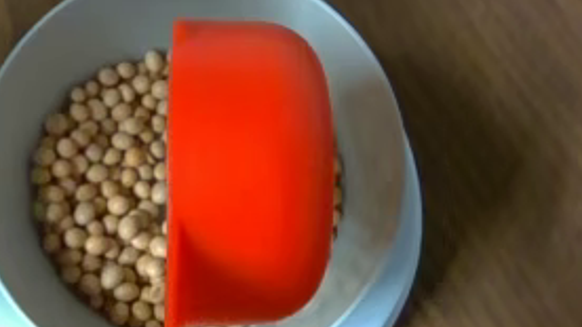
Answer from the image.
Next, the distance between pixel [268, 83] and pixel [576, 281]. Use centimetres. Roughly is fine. 19 centimetres or so.
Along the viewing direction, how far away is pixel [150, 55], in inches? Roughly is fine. It's about 9 inches away.
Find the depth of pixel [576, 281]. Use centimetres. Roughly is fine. Roughly 27 centimetres.
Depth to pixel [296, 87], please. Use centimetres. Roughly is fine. About 12 centimetres from the camera.
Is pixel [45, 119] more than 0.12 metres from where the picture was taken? yes
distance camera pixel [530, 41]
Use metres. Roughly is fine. Estimated at 0.29 metres.
